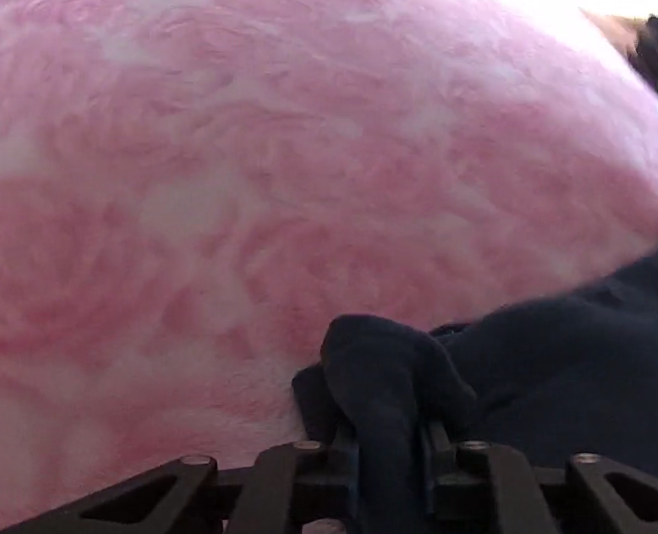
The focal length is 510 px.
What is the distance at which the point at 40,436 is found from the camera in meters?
0.141

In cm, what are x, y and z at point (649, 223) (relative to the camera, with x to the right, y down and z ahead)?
(22.9, -3.6, 31.6)

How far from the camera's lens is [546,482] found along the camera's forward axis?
0.270 ft

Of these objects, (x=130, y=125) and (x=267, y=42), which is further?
(x=267, y=42)

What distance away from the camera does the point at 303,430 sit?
0.162 meters

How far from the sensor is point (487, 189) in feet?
0.957

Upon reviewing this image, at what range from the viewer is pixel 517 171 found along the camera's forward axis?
318 mm

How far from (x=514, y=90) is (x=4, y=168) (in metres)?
0.412

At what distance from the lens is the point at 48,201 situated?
0.217m

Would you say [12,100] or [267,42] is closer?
[12,100]

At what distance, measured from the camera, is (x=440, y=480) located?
0.303ft

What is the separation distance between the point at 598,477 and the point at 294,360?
0.121 meters

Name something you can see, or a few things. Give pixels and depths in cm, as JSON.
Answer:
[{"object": "pink rose-patterned bedspread", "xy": [162, 171], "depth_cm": 24.6}]

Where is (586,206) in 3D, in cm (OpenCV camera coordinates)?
(16.9, -4.3, 30.8)

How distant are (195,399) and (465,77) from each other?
37.6cm

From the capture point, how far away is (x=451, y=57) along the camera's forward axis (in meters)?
0.453

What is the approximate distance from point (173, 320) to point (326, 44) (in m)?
0.313

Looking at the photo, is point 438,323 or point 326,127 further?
point 326,127
